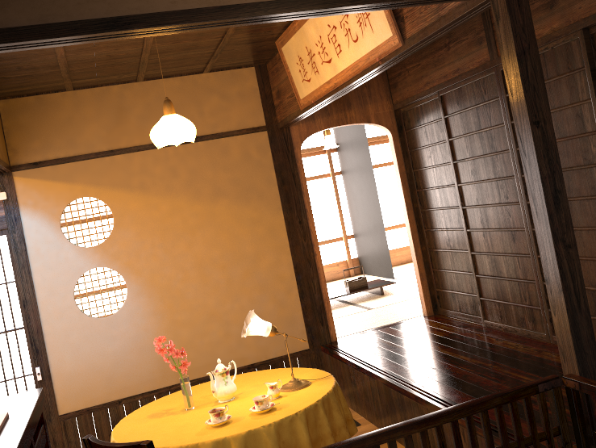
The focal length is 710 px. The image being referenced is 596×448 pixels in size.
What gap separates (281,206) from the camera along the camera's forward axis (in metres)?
6.47

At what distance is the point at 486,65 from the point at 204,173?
8.58 ft

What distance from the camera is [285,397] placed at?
13.6 ft

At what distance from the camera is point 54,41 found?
7.69ft

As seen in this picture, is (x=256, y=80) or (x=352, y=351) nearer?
(x=352, y=351)

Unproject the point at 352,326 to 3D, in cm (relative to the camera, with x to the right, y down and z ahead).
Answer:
(55, 101, 713)

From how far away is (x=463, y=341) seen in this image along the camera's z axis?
5.61 m

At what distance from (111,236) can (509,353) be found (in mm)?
3337

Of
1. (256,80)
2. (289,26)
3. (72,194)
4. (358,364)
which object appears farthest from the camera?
(256,80)

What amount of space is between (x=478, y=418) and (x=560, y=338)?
1196mm

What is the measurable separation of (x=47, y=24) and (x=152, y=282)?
4.08 m

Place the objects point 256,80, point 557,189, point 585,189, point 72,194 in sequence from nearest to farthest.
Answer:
1. point 557,189
2. point 585,189
3. point 72,194
4. point 256,80

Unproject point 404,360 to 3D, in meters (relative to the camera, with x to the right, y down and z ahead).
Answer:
(0.80, 1.02, 5.40)

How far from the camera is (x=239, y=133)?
6385 mm

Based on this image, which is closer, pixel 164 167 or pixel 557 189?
pixel 557 189

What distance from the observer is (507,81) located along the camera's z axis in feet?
9.25

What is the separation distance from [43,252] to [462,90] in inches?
143

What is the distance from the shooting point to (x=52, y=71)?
5297 mm

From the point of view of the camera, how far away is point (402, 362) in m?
5.35

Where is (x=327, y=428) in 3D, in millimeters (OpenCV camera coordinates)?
(163, 1096, 3912)

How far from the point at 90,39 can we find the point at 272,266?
4.21 metres

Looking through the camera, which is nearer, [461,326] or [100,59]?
[100,59]

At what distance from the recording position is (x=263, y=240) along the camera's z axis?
253 inches
